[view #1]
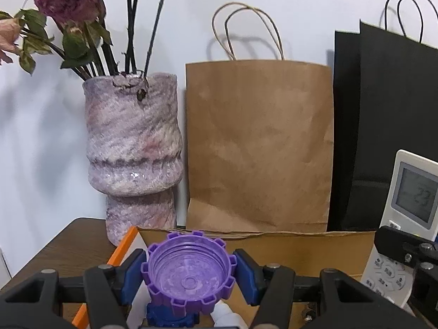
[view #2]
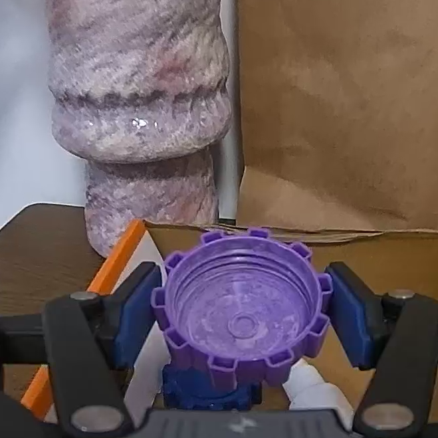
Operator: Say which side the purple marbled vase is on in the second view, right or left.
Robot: left
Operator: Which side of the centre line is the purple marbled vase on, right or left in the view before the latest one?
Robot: left
